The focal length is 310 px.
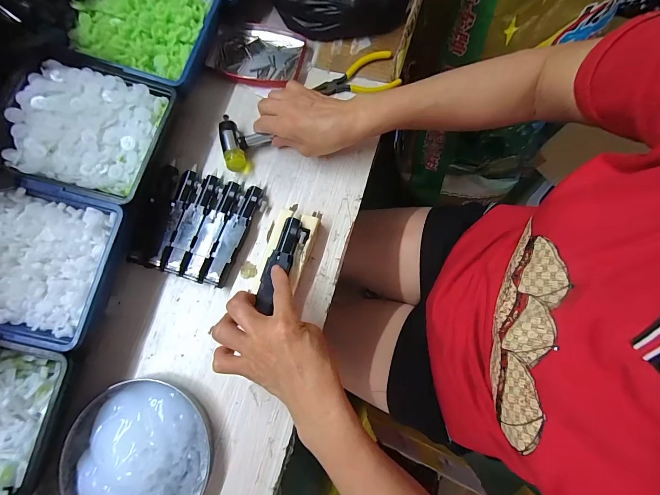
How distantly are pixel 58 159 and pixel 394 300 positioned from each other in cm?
46.9

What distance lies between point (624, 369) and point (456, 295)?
18.4 cm

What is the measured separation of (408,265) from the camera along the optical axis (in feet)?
1.556

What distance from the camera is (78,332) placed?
28.9 cm

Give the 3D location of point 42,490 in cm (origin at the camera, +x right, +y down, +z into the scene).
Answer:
(-28.7, 24.4, 31.1)

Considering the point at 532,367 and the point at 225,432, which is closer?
the point at 532,367

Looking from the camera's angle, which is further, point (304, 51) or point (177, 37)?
point (304, 51)

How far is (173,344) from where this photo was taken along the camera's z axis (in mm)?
340

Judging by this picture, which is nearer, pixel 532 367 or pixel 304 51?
pixel 532 367

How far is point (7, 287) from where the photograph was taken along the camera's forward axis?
0.967ft

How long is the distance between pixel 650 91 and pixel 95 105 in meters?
0.486

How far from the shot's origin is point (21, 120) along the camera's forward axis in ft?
1.075

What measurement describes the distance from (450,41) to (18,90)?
61.0 cm

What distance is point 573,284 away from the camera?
0.218 m

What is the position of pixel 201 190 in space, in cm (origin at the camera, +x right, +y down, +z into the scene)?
(-15.2, -6.7, 36.6)

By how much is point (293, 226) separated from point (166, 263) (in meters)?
0.148

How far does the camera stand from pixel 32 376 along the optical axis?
0.961ft

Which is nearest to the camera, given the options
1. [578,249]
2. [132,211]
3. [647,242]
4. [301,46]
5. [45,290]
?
[647,242]

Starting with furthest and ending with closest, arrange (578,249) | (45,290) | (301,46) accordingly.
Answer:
(301,46), (45,290), (578,249)

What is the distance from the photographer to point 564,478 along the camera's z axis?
7.22 inches

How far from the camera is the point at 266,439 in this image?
31.3 centimetres

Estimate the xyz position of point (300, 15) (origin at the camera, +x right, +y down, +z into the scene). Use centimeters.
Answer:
(-3.7, -29.1, 38.9)

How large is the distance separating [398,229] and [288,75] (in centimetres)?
26.3
